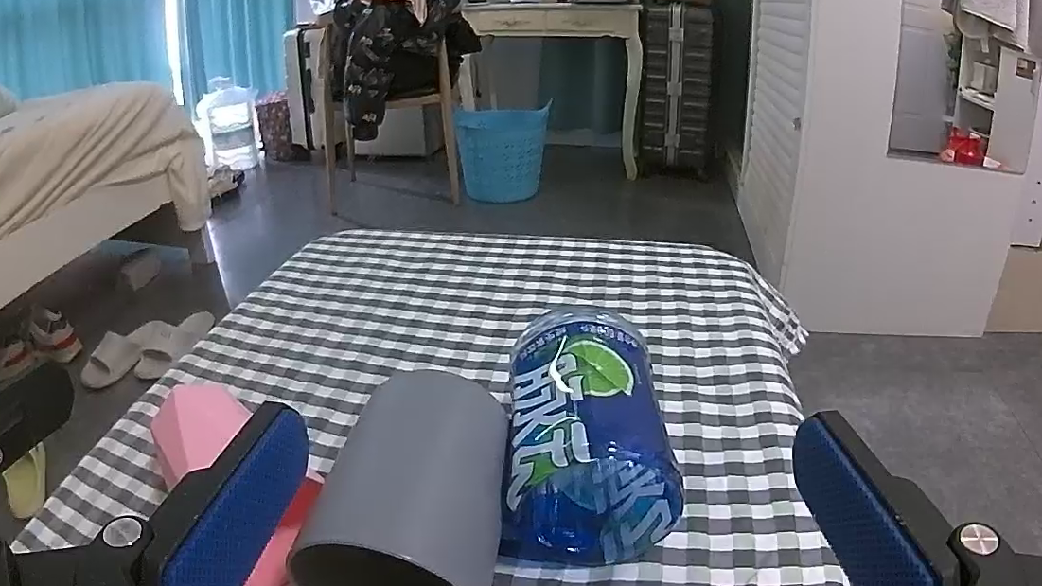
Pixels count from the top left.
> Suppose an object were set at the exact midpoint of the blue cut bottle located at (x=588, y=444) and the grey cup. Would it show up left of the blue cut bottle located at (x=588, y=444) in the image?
yes
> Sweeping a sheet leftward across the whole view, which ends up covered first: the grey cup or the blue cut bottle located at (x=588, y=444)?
the blue cut bottle
